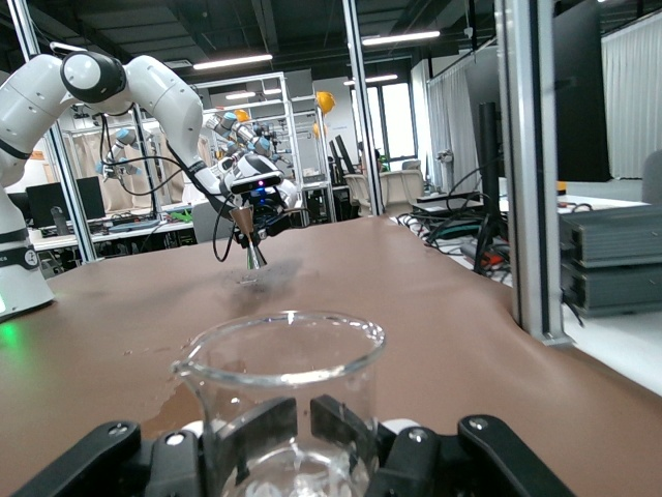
Query: How far away from the viewer does the cup seen at <280, 353> sit?
Result: The depth is 14.0 cm.
Query: Camera-to-spot at pixel <572, 457> range?
Result: About 29.0 cm from the camera.
Query: Tell me how far it is between the spot at pixel <355, 26> and the cup seen at <280, 353>.
Result: Close to 155.9 cm.
